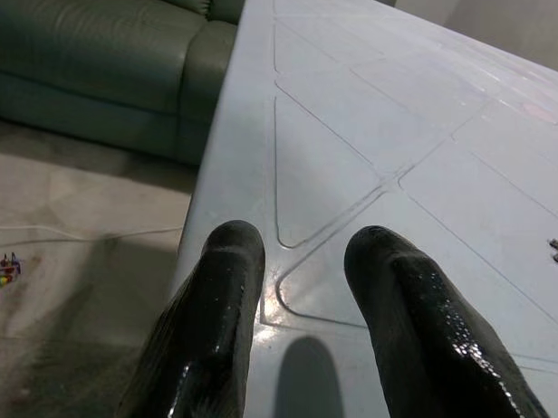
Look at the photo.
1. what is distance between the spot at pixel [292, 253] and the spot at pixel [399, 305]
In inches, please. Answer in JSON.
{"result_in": 2.7}
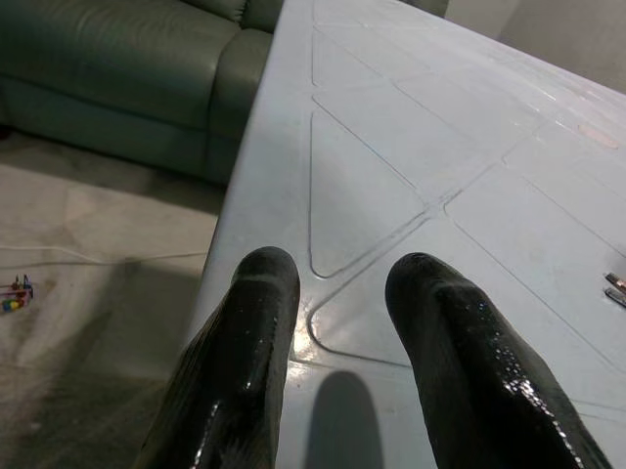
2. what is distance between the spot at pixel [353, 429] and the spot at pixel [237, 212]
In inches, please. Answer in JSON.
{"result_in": 3.3}
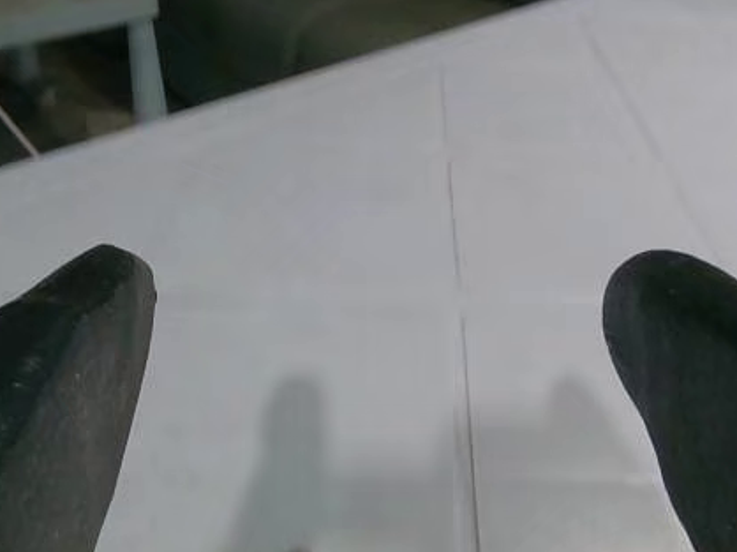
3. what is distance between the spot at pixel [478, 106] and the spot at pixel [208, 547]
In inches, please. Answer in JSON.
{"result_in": 10.8}
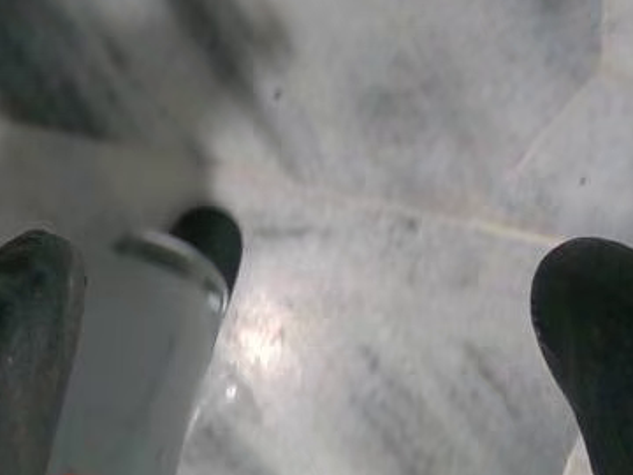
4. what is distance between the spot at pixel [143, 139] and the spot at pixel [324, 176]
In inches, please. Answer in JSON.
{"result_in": 6.2}
